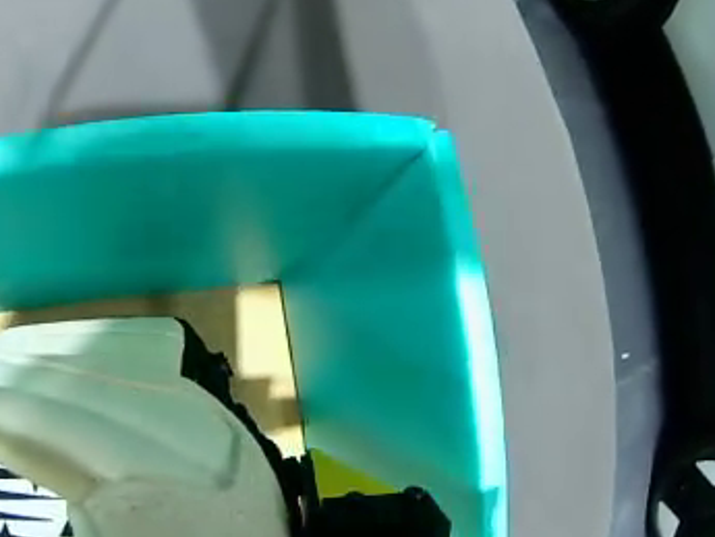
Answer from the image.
(1) what is distance of the point at <318, 305> to the camera
A: 6.9 inches
B: 3.6 inches
Solution: A: 6.9 inches
(2) what is distance of the point at <626, 202> to the camera
A: 34.6 inches
B: 137.9 inches
C: 275.6 inches
D: 69.1 inches
Solution: D: 69.1 inches
(3) what is distance of the point at <15, 131> to the camera
A: 25.5 inches
B: 13.1 inches
C: 6.7 inches
Solution: C: 6.7 inches
